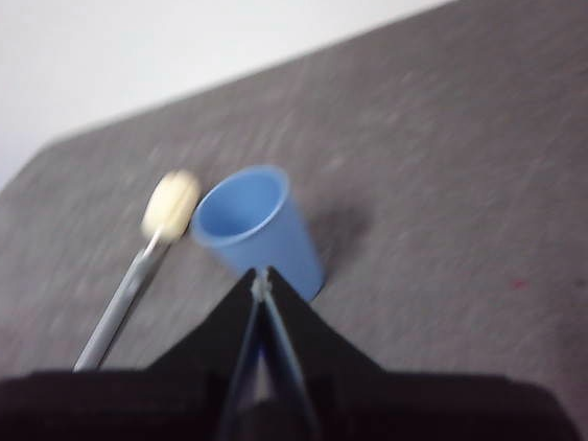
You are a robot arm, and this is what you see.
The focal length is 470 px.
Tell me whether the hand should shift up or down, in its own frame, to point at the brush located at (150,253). down
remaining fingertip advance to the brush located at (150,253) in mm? around 356 mm
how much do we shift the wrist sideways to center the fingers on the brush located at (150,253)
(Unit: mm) 125 mm left
